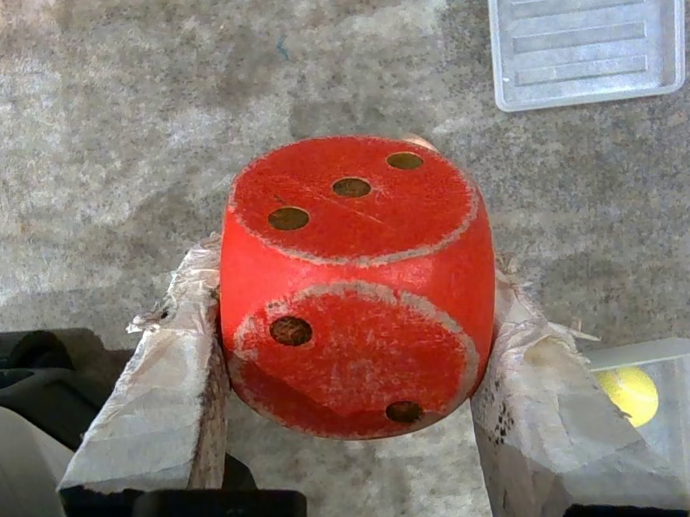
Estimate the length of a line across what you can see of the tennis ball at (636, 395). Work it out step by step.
Physical size ≈ 5.9 cm
Opposite edges: (614, 369), (654, 416)
Size in the image = √((654 - 614)² + (416 - 369)²) = 62 px
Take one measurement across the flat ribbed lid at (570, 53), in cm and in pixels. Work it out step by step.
Physical size ≈ 18.8 cm
Opposite edges: (492, 56), (684, 51)
Size in the image = √((684 - 492)² + (56 - 51)²) = 192 px
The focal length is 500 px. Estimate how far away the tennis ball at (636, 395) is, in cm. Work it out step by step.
Depth = focal length · physical size / size in the image = 500 · 5.9 / 62 = 47.6 cm
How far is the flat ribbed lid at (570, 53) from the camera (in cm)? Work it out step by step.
Depth = focal length · physical size / size in the image = 500 · 18.8 / 192 = 49.0 cm
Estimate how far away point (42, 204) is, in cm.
57.3
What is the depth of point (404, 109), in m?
0.533
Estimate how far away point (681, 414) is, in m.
0.550
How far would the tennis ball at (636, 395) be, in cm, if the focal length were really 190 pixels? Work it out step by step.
Depth = focal length · physical size / size in the image = 190 · 5.9 / 62 = 18.1 cm
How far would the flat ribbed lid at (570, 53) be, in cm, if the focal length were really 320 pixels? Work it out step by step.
Depth = focal length · physical size / size in the image = 320 · 18.8 / 192 = 31.3 cm
